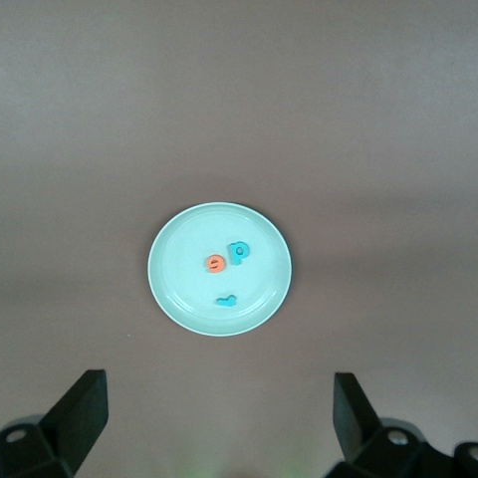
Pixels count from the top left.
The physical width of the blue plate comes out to 19.8 centimetres.
